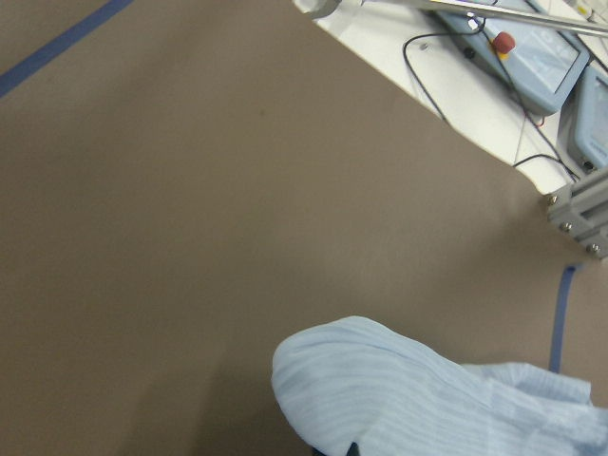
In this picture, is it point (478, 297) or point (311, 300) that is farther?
point (478, 297)

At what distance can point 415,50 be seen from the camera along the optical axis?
1.978 feet

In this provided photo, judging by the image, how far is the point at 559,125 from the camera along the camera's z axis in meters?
0.675

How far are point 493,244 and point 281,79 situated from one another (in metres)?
0.210

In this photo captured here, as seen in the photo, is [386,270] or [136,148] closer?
[136,148]

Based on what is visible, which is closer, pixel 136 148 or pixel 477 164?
pixel 136 148

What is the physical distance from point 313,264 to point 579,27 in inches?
26.31

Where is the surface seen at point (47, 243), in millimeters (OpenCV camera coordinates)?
(-129, 7, 221)

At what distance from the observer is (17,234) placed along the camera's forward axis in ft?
0.712

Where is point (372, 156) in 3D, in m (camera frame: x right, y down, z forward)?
(0.052, -0.057, 0.338)

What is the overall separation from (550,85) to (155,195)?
0.634m

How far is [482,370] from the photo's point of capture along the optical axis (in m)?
0.291

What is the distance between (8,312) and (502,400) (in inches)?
11.09

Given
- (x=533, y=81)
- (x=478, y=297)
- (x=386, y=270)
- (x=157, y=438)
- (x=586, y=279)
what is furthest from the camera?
(x=533, y=81)

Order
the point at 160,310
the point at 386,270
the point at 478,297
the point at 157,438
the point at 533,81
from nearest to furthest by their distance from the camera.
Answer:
the point at 157,438, the point at 160,310, the point at 386,270, the point at 478,297, the point at 533,81

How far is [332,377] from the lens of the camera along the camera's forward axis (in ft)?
0.704

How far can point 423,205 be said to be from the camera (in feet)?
1.106

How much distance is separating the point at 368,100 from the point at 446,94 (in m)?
0.278

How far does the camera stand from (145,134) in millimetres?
268

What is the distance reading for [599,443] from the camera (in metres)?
0.295

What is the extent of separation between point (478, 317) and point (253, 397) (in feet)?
0.567

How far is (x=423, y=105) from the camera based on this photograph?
1.271 feet

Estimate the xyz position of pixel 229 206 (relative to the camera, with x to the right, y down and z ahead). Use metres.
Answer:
(-0.046, -0.015, 0.271)
